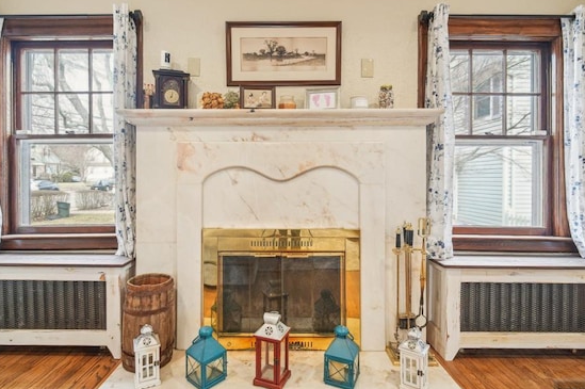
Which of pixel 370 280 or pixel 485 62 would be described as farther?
pixel 485 62

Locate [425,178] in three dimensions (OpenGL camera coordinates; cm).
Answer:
(84, 10, -205)

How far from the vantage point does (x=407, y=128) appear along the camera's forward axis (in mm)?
2013

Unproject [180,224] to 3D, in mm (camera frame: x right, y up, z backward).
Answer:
(-705, -186, -1985)

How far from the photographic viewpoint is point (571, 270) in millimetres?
2025

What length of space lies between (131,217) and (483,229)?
2491mm

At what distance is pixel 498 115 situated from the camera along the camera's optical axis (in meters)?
2.41

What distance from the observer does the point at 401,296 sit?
2059 mm

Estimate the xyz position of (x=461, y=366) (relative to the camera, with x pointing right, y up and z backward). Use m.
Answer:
(1.00, -1.02, -1.98)

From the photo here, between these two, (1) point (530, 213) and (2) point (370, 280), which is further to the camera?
(1) point (530, 213)

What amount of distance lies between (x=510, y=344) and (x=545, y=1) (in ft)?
7.68

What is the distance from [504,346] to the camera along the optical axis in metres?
2.05

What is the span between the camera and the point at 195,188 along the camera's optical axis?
1.98 m

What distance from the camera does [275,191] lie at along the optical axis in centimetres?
201

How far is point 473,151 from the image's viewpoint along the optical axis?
7.95ft

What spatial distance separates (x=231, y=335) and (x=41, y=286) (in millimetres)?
1245

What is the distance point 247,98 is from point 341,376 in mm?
1766

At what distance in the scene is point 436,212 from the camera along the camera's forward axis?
84.7 inches

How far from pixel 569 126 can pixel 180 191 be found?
2.62 m

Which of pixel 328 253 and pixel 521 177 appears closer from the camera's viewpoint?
pixel 328 253

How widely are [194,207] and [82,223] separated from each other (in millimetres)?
1027
